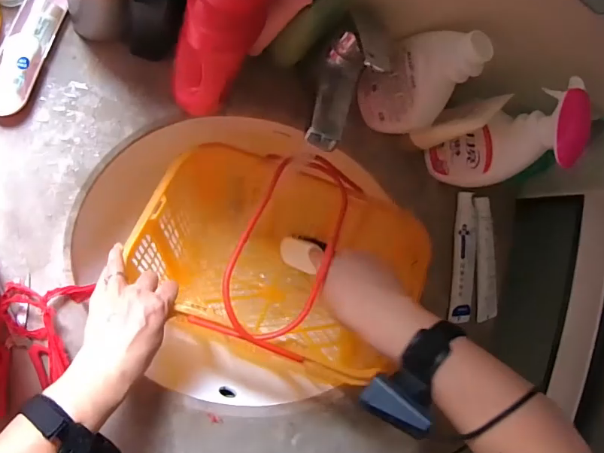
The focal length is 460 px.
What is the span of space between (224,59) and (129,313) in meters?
0.246

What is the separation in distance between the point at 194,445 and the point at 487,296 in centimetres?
45.2

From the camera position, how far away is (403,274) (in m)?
0.547

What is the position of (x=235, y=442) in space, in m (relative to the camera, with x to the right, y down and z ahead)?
(-0.077, 0.259, 0.510)

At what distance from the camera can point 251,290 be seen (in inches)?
24.51

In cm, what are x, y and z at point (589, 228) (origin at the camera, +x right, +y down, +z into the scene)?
(39.8, -0.8, 55.1)

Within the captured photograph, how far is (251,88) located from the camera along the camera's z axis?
54.3 centimetres

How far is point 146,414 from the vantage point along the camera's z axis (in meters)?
0.469

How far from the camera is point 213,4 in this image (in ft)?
1.097

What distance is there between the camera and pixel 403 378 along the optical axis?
15.45 inches

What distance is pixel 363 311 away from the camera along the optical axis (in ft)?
1.443

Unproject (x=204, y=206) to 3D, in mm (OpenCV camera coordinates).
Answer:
(-132, -28, 625)

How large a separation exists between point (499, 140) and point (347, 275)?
230mm

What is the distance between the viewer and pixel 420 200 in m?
0.626

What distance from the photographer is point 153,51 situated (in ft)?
1.520
